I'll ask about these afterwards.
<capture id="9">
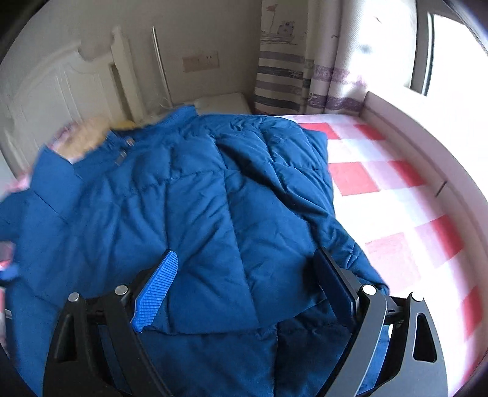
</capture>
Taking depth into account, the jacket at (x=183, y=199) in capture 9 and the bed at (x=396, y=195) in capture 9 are 23.0 cm apart.
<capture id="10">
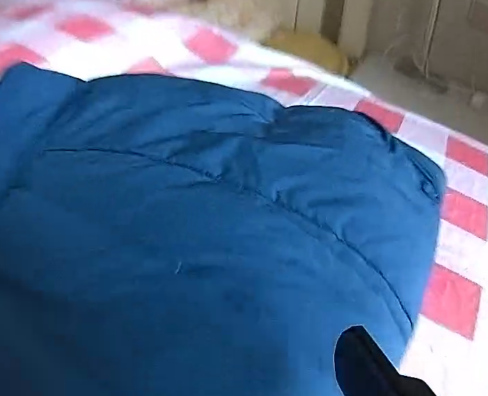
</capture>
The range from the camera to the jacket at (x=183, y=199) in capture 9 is 14.5 cm.
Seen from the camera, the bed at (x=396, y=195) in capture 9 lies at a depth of 16.9 cm.
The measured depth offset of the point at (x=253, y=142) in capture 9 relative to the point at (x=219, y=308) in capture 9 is 8.3 cm.
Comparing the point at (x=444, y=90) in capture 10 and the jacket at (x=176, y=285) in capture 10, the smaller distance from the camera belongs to the jacket at (x=176, y=285) in capture 10.
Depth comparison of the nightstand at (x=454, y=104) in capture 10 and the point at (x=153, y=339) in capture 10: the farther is the nightstand at (x=454, y=104) in capture 10.
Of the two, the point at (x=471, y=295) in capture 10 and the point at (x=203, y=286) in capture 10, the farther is the point at (x=471, y=295) in capture 10.
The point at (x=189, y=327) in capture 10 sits 15.0 cm from the camera.
